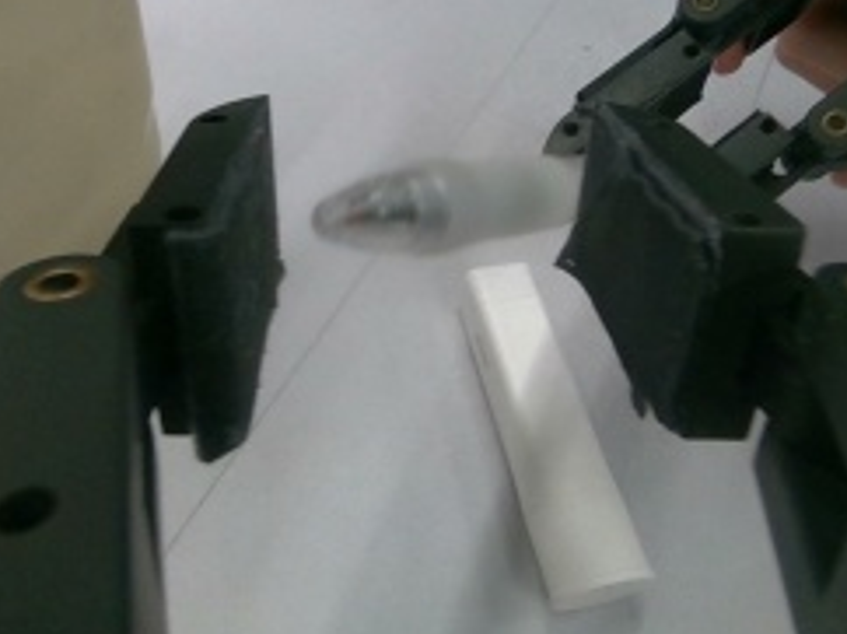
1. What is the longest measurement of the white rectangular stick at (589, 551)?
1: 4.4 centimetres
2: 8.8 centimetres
2
